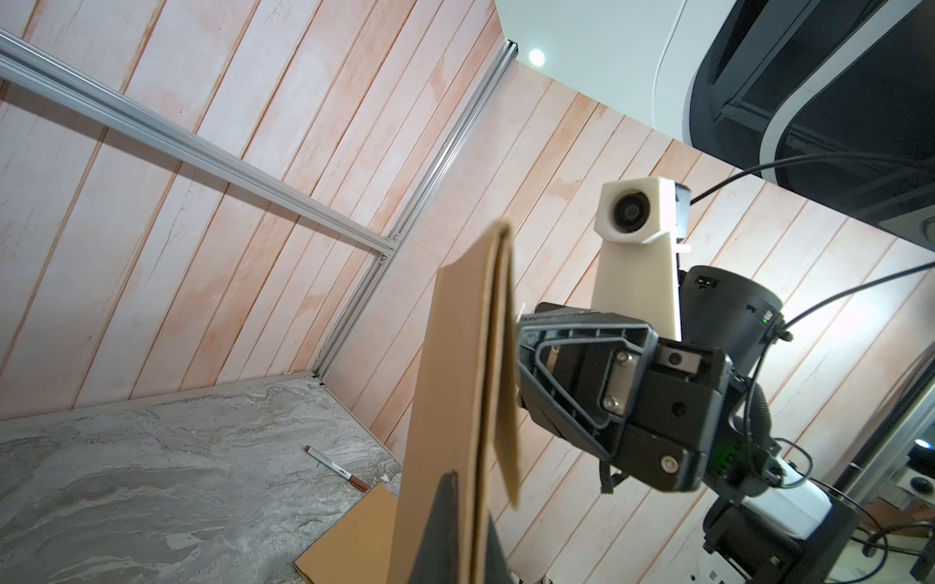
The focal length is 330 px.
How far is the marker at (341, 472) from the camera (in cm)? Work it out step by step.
Real span ≈ 13.9 cm
Opposite edges: (305, 448), (368, 490)
Span in pixels = √((368 - 305)² + (490 - 448)²) = 76 px
Depth = focal length · real span / span in pixels = 330 · 13.9 / 76 = 60.4 cm
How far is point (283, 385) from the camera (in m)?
0.725
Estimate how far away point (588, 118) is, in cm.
79.0
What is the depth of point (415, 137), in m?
0.755
